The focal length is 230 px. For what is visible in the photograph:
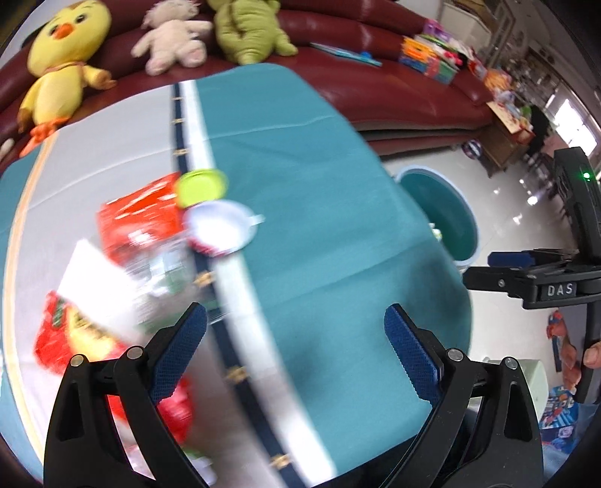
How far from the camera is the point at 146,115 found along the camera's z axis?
295mm

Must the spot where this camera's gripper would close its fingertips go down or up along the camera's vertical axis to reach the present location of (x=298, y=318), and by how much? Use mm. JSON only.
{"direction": "down", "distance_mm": 28}

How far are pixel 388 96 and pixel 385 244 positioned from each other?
688 millimetres

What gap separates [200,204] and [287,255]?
98 mm

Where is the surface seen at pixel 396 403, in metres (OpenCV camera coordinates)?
(0.096, 0.149, 0.163)

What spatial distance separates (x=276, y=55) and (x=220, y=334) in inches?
34.19

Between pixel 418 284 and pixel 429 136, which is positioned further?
pixel 429 136

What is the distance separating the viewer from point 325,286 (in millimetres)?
209

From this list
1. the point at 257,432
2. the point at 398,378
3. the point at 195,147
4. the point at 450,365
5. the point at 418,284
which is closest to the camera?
the point at 450,365

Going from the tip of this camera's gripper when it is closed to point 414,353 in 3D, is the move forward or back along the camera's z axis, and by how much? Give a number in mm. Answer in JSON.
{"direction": "back", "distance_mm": 56}

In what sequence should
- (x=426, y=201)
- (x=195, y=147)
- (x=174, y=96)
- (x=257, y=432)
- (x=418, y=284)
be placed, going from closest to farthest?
(x=257, y=432), (x=418, y=284), (x=195, y=147), (x=174, y=96), (x=426, y=201)

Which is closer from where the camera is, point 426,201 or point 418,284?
point 418,284

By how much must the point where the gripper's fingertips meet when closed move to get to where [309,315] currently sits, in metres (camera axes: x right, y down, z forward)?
(0.013, 0.026, 0.063)

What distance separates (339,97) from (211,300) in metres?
0.632

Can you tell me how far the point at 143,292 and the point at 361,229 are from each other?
228mm

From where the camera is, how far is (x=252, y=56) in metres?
0.536

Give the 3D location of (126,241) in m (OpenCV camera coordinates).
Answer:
(-0.143, -0.003, 0.159)

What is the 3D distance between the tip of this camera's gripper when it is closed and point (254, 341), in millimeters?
73

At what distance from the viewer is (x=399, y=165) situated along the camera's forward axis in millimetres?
1091

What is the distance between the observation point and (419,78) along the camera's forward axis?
0.876m

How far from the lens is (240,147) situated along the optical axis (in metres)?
0.276

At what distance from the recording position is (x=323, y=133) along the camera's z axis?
0.306 meters

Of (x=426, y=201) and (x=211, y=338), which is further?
(x=426, y=201)

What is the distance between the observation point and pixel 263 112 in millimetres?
322

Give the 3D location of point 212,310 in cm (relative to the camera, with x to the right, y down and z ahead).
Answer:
(-7.0, 5.6, 18.3)

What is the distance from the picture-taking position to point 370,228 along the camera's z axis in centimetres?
24.3

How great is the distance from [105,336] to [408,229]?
0.334m
